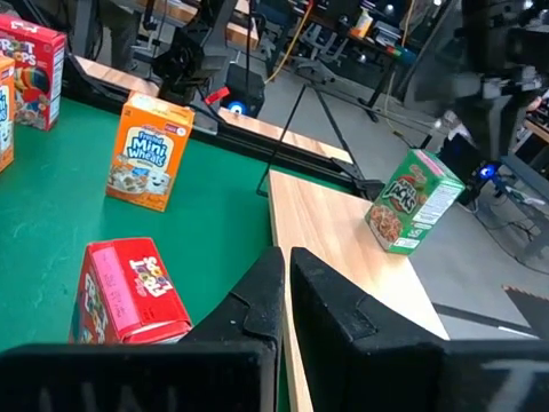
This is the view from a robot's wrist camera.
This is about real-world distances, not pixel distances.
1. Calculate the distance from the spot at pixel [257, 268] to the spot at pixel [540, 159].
3865 mm or so.
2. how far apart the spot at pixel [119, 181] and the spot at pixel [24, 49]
Best guess: 193 mm.
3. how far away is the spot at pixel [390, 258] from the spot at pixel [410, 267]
27 mm or so.
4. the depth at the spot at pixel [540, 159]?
Close to 3212 mm.
